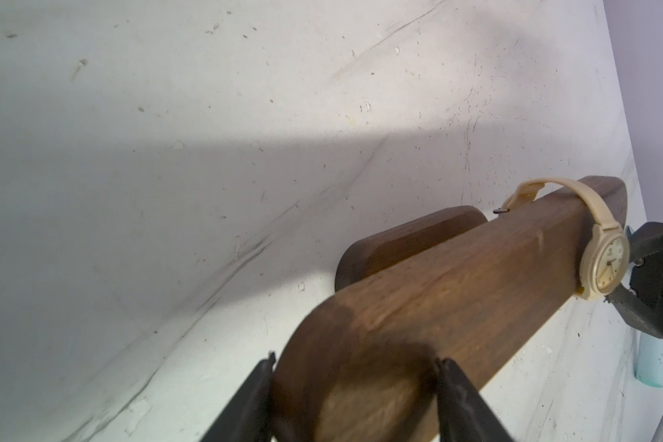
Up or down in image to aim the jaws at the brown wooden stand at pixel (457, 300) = up
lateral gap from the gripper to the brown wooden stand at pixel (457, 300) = right: 3.0 centimetres
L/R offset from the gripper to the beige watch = right: 12.4 centimetres
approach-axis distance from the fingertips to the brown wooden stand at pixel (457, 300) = 1.3 centimetres
